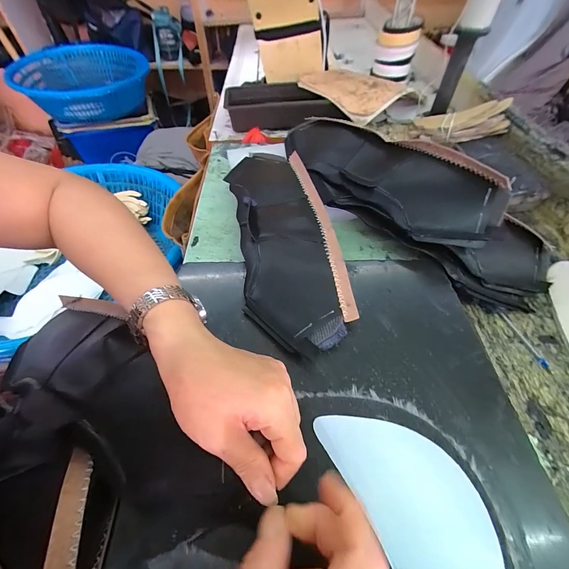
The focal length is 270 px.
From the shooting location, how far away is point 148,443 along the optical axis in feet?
0.629

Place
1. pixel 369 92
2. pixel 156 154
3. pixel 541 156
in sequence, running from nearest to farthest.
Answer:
pixel 541 156 < pixel 369 92 < pixel 156 154

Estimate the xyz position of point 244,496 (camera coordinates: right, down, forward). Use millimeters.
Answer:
(-27, 142, 178)

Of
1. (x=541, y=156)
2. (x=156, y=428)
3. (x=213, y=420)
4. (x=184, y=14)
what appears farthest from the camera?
(x=184, y=14)

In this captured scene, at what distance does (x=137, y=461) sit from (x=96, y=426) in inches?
1.66

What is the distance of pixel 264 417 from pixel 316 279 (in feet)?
0.509

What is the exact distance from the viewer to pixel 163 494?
18.2 cm

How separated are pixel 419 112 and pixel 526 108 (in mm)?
548

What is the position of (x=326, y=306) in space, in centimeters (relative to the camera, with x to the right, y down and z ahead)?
(4.1, 2.2, 26.0)

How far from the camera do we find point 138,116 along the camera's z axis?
1.302 metres

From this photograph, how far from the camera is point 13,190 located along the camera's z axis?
20.2 cm

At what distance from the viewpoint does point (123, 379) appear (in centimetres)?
22.5

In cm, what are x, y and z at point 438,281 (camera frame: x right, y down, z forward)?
(17.2, -0.3, 29.8)

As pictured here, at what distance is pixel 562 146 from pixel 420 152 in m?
0.236

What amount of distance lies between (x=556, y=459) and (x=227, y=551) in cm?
27.2

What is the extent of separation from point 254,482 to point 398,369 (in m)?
0.150

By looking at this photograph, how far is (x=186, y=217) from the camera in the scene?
553 millimetres

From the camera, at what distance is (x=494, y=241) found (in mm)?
281

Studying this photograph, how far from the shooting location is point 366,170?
34.1 cm

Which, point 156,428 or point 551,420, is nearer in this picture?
point 156,428

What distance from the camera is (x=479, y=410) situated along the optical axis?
0.725 ft

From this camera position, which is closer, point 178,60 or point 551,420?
point 551,420

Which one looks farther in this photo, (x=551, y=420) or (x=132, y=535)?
(x=551, y=420)
